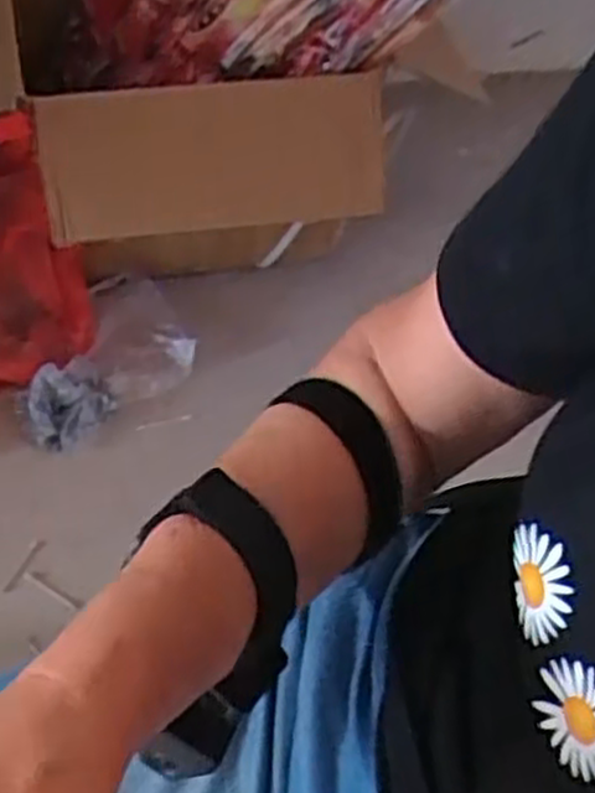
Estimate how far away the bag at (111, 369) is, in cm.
122.2
